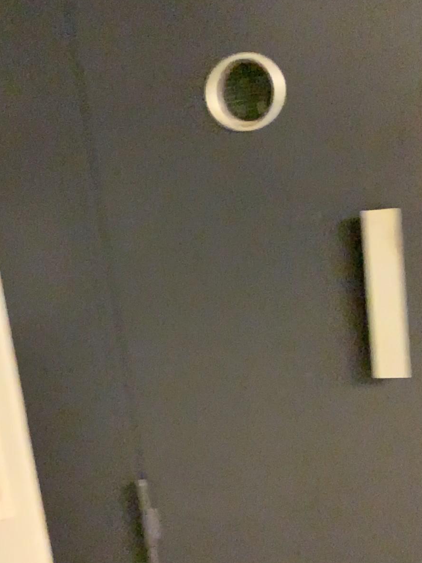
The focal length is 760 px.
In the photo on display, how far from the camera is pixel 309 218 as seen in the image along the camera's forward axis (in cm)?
200

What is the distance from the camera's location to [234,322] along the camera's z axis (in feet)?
6.96

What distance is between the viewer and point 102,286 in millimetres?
2193

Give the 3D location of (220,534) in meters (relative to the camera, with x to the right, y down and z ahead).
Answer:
(0.03, 0.76, 2.30)

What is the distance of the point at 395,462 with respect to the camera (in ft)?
6.94

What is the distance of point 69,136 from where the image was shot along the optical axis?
2105 mm

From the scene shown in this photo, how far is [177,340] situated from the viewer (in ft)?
7.14

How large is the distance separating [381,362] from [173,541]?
2.91 ft

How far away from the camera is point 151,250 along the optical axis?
213cm

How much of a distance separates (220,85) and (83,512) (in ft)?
4.51

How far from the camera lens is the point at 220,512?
2.28 meters

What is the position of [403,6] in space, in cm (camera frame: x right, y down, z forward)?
(46, -65, 181)

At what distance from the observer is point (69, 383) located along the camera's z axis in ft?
7.54

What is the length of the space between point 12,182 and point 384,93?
106 centimetres

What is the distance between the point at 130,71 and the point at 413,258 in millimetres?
886

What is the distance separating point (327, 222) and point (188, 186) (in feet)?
1.27

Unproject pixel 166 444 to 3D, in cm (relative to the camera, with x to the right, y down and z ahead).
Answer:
(-13, 48, 227)
